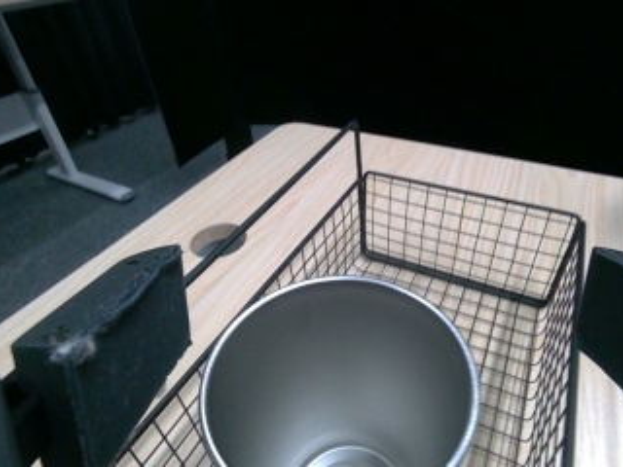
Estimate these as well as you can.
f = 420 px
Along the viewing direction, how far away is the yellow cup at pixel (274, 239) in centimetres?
Yellow cup not visible.
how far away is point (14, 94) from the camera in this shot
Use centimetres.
About 170.3 centimeters.
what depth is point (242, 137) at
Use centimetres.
About 162.4 centimeters.
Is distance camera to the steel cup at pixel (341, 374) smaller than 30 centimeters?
Yes.
